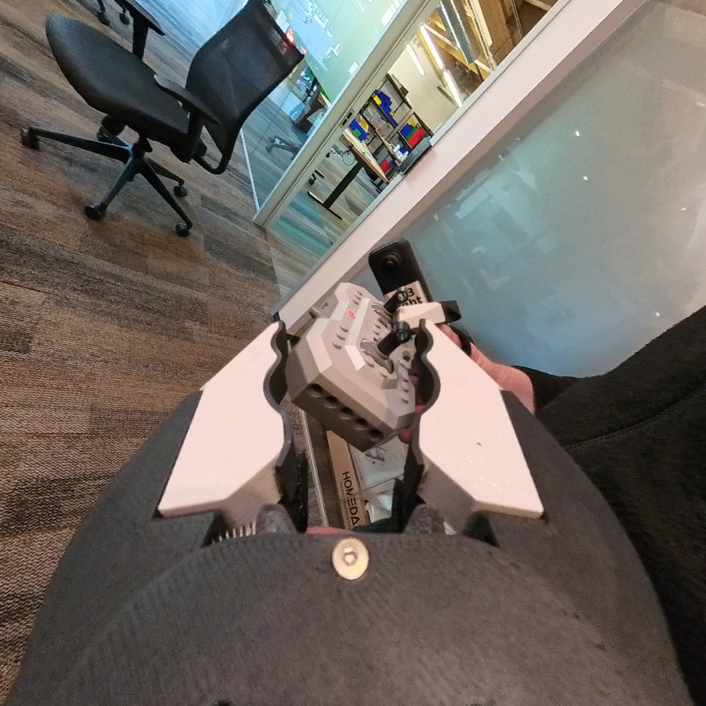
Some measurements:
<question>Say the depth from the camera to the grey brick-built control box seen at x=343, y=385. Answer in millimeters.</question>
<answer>123mm.</answer>
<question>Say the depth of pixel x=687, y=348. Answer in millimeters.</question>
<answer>223mm.</answer>
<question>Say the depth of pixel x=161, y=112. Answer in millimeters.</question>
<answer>1213mm.</answer>
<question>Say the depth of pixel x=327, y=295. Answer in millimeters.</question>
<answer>1544mm.</answer>
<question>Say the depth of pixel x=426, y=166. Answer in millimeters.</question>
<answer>1229mm.</answer>
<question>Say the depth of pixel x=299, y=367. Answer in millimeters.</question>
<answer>128mm.</answer>
